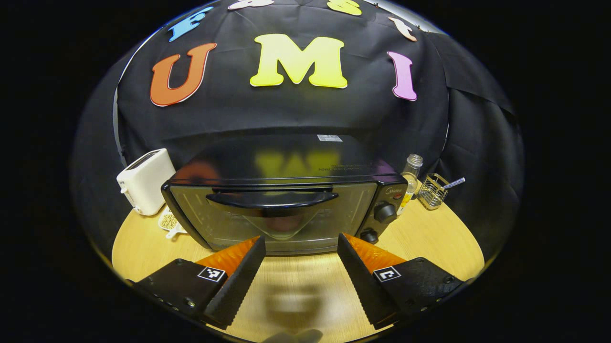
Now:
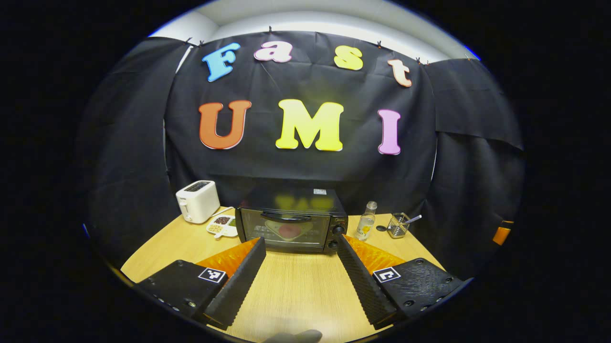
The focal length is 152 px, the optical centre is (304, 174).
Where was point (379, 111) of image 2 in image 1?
[388, 52]
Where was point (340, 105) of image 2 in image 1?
[338, 40]
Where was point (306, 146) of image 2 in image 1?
[296, 81]
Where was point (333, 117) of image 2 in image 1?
[331, 51]
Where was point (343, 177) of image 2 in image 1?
[350, 126]
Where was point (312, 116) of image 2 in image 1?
[302, 48]
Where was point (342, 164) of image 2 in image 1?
[348, 105]
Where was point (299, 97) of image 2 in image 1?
[283, 32]
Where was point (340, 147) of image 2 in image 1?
[344, 84]
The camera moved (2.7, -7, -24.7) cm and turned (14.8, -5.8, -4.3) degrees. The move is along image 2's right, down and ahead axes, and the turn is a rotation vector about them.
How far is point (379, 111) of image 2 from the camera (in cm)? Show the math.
Match in image 1: (388, 52)
Lens distortion: too large to triangulate
Depth by eye ≈ 69.7 cm
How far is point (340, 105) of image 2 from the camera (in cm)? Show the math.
Match in image 1: (338, 40)
Lens distortion: too large to triangulate
Depth by eye ≈ 71.2 cm
